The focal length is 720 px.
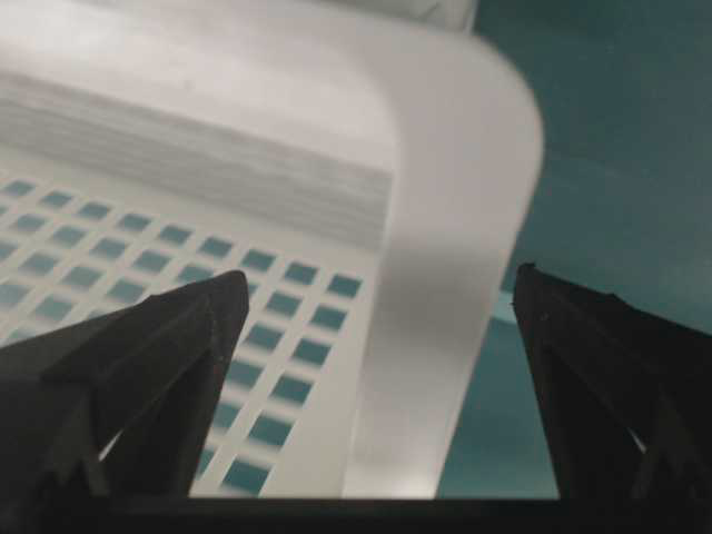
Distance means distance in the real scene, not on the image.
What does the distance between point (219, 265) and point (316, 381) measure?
5.4 centimetres

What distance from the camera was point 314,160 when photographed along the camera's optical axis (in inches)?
9.16

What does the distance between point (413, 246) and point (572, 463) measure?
5.6 cm

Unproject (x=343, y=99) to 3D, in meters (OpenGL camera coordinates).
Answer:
(-0.003, 0.054, -0.216)

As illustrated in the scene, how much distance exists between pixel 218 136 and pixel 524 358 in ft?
0.44

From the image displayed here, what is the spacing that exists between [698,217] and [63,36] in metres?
0.20

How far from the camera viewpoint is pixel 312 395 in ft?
0.67

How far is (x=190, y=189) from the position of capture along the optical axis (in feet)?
0.83

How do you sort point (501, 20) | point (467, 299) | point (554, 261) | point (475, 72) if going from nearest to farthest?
point (475, 72)
point (467, 299)
point (501, 20)
point (554, 261)

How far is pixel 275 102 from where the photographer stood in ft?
0.73

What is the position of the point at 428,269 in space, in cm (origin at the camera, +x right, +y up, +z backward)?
(1.0, 0.2, -9.8)

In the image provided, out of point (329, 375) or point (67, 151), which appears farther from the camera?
point (67, 151)

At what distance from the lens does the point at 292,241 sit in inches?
9.75

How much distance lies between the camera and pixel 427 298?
101 millimetres

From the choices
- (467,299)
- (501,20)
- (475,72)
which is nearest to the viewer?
(475,72)

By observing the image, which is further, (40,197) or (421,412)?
(40,197)

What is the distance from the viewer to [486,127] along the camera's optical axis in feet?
0.27

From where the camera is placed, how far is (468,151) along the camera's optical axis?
3.31 inches

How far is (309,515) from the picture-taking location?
0.250 ft

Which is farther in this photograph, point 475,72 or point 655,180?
point 655,180

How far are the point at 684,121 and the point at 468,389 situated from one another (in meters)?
0.13

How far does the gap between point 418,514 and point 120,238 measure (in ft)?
0.62

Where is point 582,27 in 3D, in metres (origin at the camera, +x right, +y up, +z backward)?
(0.062, 0.068, -0.192)
